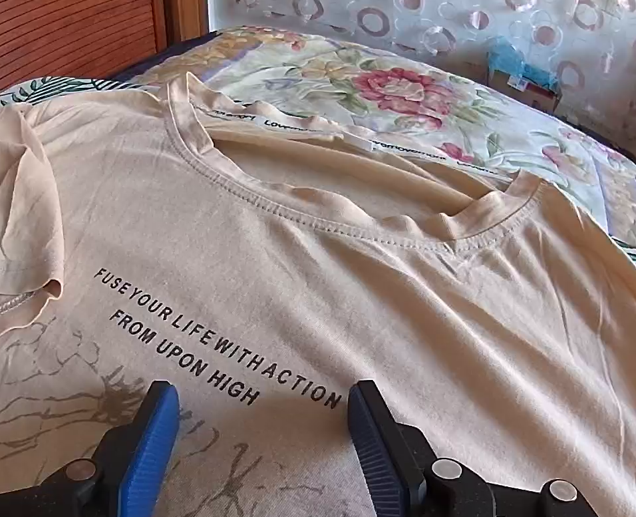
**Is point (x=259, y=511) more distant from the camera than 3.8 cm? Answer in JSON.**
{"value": true}

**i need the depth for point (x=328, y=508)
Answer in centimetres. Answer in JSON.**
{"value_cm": 9.5}

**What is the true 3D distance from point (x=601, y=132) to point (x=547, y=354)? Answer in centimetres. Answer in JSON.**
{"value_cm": 180.7}

